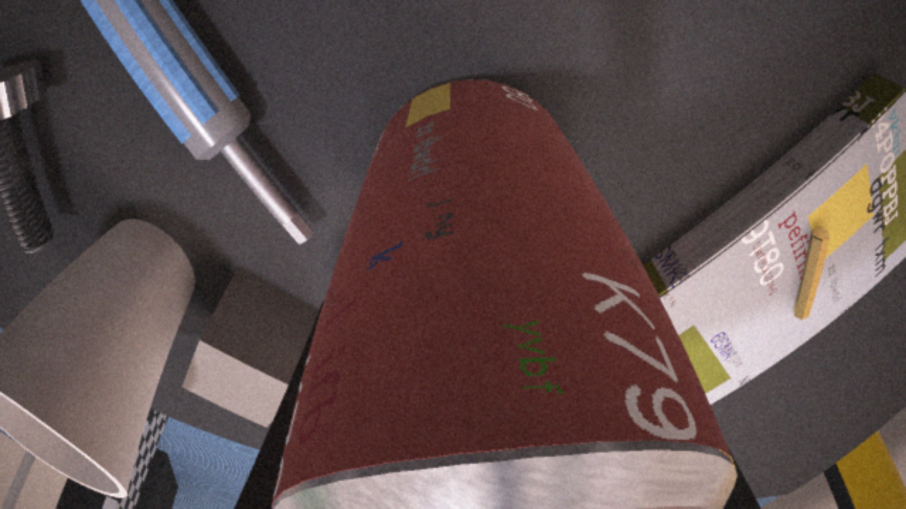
Q1. Does reaching the book at (767, 239) mean moving the hand left or right?
A1. Right.

Q2. how much left or right till im lined up with the screwdriver at (188, 91)
Use centimetres.
A2. 8.7 cm left.

Q3. If we only count the gripper's forward direction, how far is the screwdriver at (188, 91) from the fingertips? Use centimetres.
A3. 2.0 cm.

Q4. Am I, at my fingertips, closer than 5 cm to the can at (494, 335)? True or false?
A4. False.

Q5. What distance is the driver bit at (811, 272) from the robot's fingertips? Use centimetres.
A5. 15.1 cm.

Q6. How far do the arm's fingertips sit from the cup at (95, 355)? Use centimetres.
A6. 13.0 cm.

